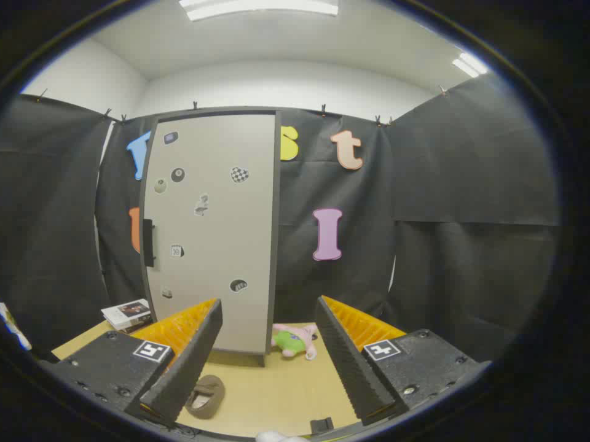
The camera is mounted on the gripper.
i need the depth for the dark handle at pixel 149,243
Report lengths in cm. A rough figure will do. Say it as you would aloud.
forty-five centimetres

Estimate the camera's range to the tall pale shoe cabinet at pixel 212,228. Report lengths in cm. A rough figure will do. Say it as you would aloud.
forty-seven centimetres

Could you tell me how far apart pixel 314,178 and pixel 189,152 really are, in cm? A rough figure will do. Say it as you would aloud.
seventy-two centimetres

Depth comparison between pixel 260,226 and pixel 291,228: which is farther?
pixel 291,228

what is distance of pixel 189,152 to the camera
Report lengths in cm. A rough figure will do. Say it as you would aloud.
forty-six centimetres

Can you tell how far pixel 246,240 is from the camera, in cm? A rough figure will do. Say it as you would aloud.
forty-eight centimetres

